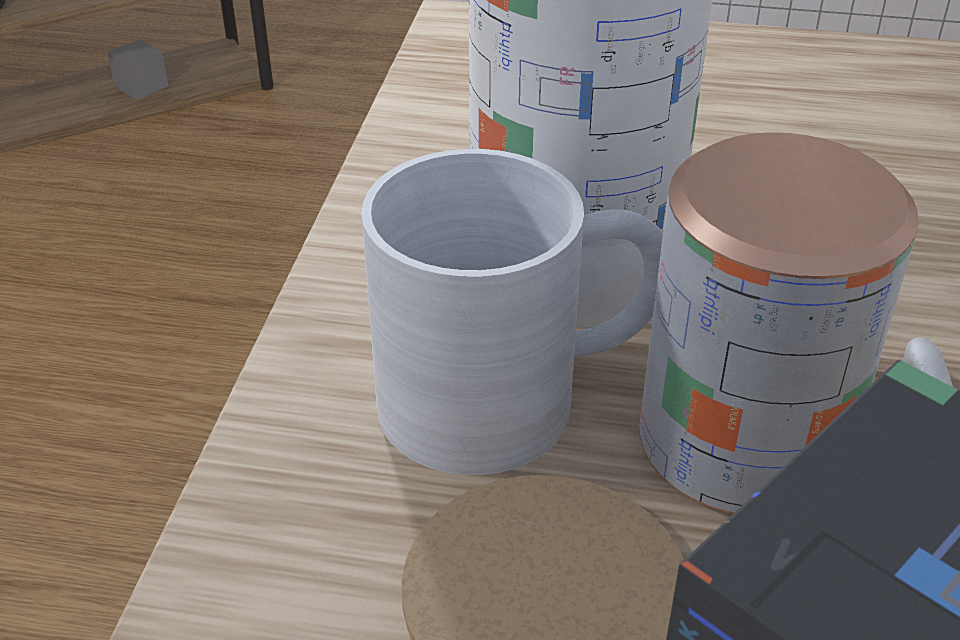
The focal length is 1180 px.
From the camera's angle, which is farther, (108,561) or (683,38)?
(108,561)

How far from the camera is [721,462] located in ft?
1.258

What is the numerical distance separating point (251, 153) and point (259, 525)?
1.415 meters

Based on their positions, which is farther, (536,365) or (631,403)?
(631,403)

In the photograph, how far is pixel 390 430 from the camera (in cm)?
42.2

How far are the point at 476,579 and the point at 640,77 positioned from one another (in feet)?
0.583

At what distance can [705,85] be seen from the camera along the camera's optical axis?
62.7 centimetres

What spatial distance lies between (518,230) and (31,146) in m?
1.521

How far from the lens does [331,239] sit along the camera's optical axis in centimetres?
52.2

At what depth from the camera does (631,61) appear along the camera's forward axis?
40.1cm

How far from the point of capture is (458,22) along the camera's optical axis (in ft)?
2.242

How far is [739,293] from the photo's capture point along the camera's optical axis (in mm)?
341

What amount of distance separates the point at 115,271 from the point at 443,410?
4.037 feet

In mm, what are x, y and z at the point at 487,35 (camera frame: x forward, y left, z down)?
(416, -3, -100)

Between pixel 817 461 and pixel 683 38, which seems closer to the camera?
pixel 817 461

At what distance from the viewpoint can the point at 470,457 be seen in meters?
0.409

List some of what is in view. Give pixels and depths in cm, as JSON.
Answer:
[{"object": "can", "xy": [767, 306], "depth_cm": 33.9}]

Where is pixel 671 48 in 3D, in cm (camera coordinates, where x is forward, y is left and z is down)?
(40.5, -6.6, -9.3)
